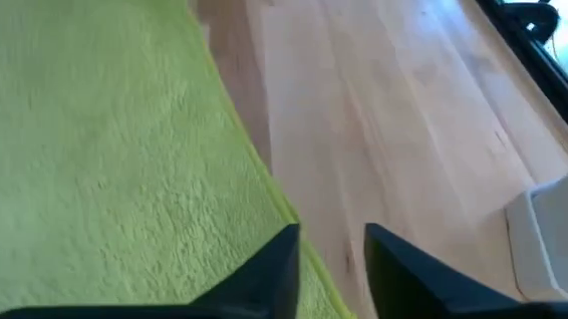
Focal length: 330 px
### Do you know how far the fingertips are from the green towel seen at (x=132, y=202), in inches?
4.6 inches

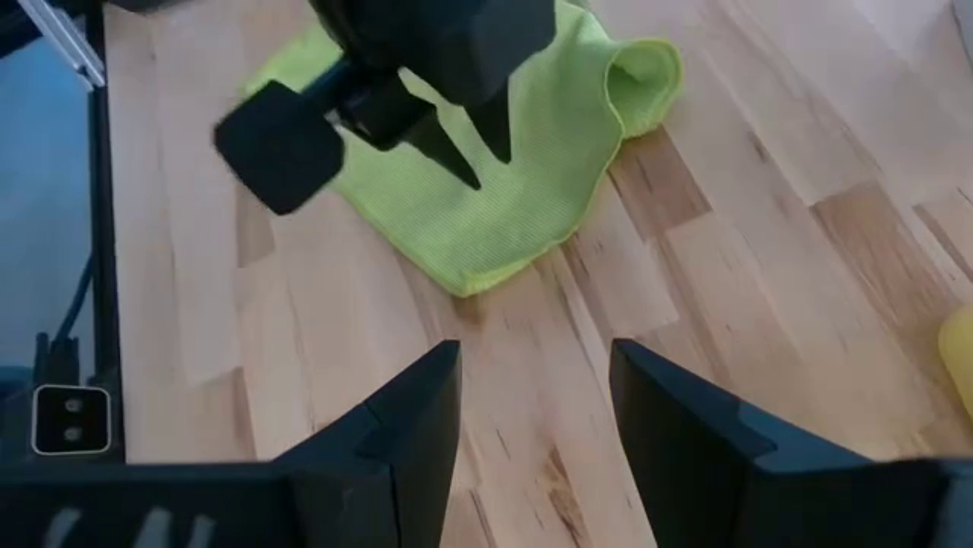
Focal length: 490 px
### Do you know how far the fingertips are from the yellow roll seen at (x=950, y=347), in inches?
9.1 inches

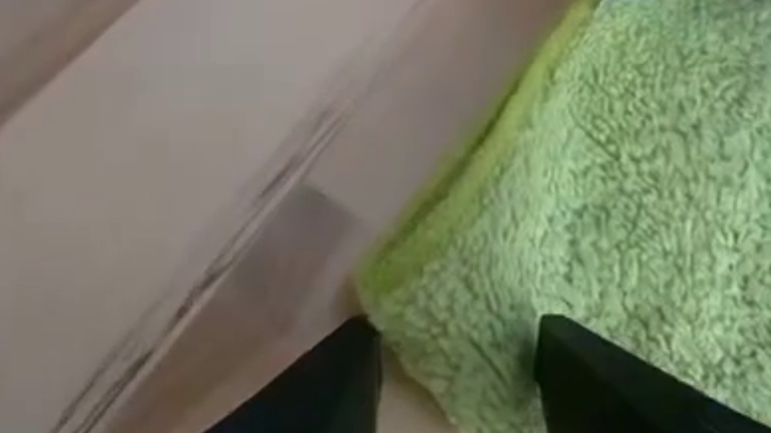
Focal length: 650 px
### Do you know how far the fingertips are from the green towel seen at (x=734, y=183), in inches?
2.6 inches

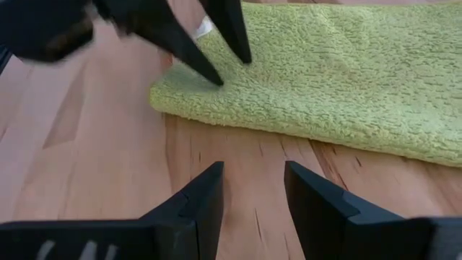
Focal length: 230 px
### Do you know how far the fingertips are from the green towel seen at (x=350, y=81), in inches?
3.7 inches

